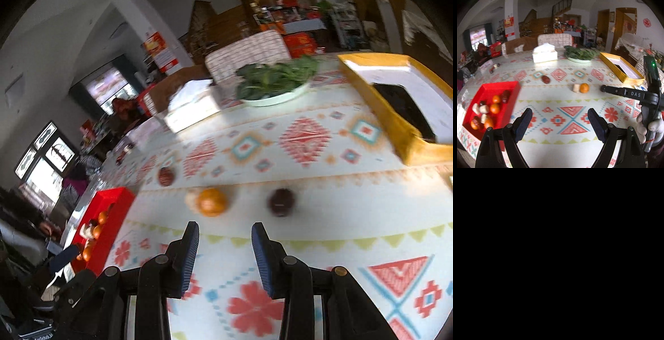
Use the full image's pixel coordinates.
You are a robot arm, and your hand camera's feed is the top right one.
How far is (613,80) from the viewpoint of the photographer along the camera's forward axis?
314mm

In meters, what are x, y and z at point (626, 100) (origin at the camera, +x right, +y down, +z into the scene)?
(0.255, 0.051, 0.227)

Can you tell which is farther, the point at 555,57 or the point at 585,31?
the point at 585,31

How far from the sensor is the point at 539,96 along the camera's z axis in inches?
9.86

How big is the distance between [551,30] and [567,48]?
2622 millimetres

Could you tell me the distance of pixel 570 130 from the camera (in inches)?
6.64

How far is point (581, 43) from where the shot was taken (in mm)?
3586

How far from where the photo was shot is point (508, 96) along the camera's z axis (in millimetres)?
217

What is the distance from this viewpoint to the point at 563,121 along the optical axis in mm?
188

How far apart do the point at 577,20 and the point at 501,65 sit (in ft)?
15.714

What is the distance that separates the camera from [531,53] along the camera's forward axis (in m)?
0.580

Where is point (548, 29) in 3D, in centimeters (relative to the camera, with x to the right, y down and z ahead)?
(-49.2, -243.7, 272.5)

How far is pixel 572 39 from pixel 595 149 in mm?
1017

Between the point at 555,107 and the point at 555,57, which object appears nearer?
the point at 555,107

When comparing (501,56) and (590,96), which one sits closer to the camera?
(590,96)

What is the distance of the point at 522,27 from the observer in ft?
7.996

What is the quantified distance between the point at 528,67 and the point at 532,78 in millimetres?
109
